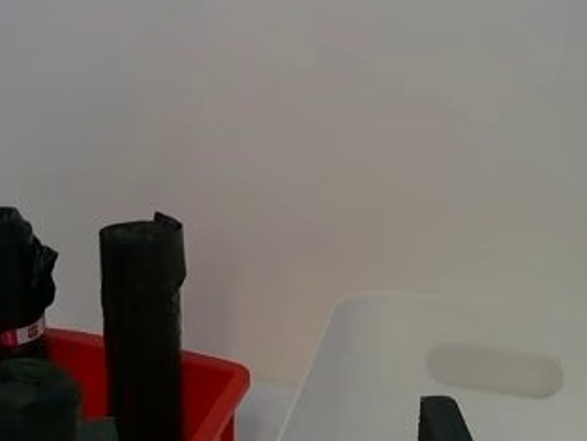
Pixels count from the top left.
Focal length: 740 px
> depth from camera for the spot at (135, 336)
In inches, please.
It's about 16.6 in away.
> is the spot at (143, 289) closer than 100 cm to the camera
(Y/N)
Y
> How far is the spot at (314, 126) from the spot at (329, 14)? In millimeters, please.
76 mm
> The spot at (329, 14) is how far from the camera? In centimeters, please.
47.8 cm.
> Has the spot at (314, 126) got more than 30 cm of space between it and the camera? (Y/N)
Y
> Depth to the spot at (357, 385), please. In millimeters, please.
Estimated at 474 mm.
